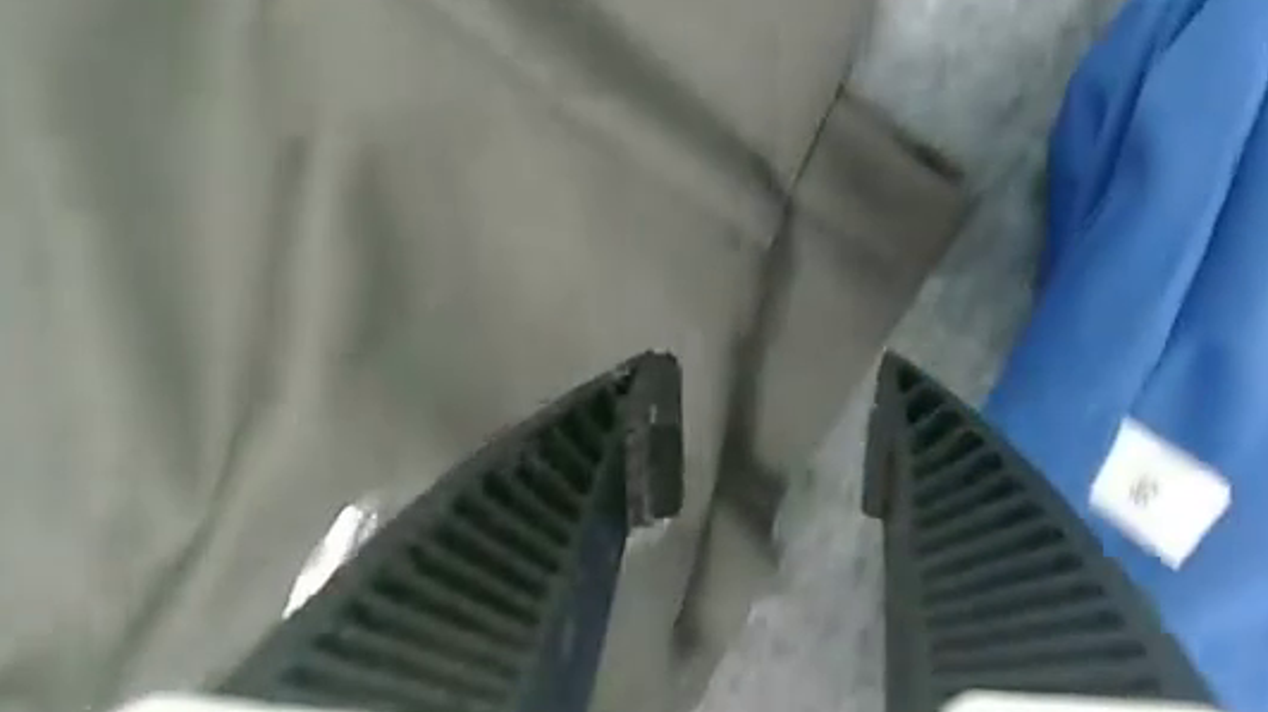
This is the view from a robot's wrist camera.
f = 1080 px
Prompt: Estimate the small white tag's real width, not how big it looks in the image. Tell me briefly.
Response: My estimate is 0.019 metres.

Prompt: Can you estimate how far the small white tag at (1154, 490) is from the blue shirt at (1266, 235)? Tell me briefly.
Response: Close to 0.041 metres.

